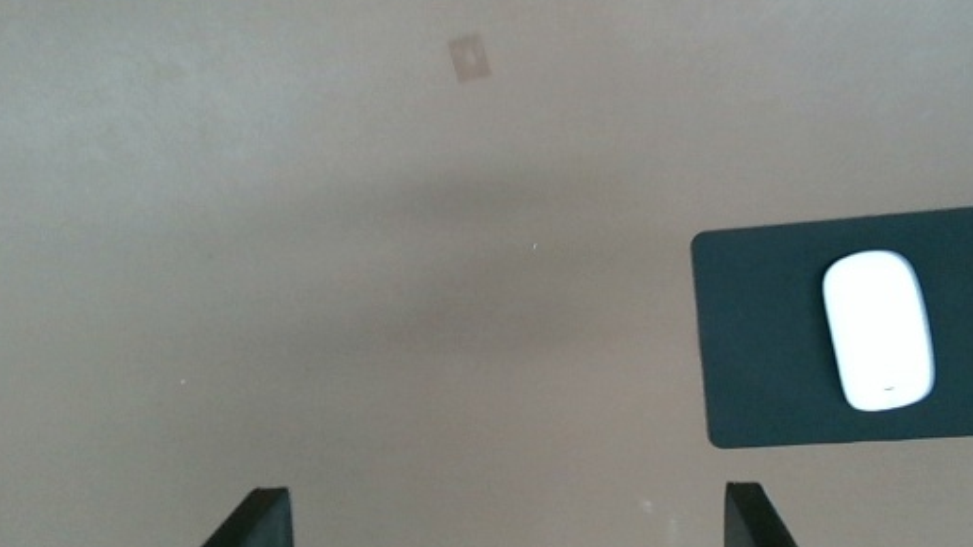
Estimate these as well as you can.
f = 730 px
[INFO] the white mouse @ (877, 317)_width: 6 centimeters
